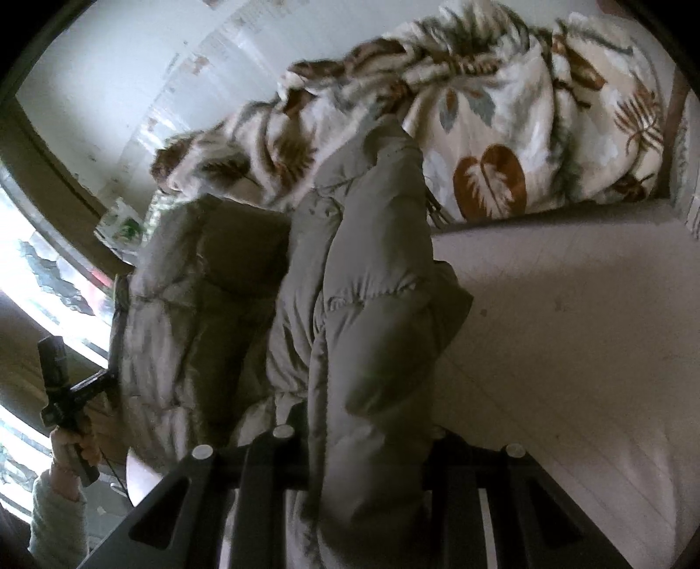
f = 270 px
How far from the camera would you say the leaf-print blanket at <503, 131> is?
=> Estimated at 27.0 centimeters.
distance from camera to the point at <450, 178>?
=> Somewhere near 36.8 centimeters.
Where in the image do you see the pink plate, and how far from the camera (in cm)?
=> I'd need a view that shows the pink plate, and this one doesn't.
